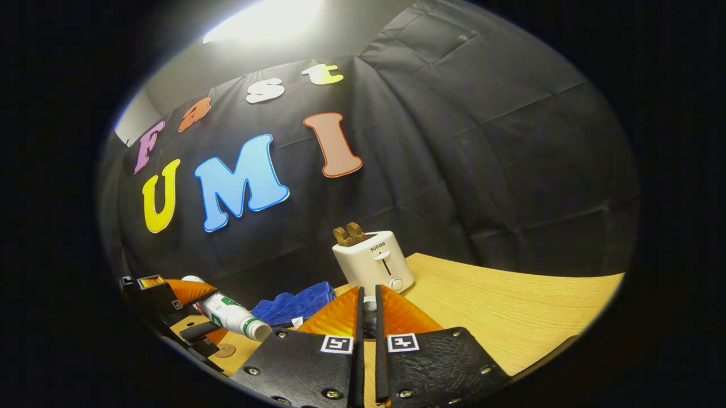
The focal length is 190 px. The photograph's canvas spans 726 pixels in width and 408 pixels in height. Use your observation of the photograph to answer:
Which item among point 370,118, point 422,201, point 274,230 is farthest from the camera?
point 370,118

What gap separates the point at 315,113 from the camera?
0.653 metres

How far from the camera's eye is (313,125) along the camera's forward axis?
0.626 m

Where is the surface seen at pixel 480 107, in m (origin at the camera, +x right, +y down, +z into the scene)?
(0.327, -0.322, 0.353)

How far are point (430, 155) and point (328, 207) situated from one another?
0.411 meters

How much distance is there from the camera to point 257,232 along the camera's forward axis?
49.8 centimetres

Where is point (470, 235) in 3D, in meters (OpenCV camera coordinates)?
(0.337, 0.098, 0.499)

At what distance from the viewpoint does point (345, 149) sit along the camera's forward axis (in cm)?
65.0

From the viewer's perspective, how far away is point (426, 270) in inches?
16.65

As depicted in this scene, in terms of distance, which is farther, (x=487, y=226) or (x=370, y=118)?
(x=370, y=118)

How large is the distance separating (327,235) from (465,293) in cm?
44.6

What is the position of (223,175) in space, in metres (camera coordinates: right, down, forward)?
(-0.496, -0.129, 0.479)

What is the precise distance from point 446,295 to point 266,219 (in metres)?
0.544

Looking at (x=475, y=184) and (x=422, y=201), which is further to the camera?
(x=422, y=201)

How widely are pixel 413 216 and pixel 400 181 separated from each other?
0.513 feet

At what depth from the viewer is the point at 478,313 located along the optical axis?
0.185m

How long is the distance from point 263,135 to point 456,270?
792 millimetres

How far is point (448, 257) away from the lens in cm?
56.1

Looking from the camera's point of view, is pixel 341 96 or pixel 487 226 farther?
pixel 341 96

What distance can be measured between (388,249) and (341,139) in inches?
20.48

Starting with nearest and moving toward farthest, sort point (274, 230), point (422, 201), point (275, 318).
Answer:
point (275, 318) < point (274, 230) < point (422, 201)

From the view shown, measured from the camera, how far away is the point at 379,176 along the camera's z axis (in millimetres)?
665

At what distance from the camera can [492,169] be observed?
382mm
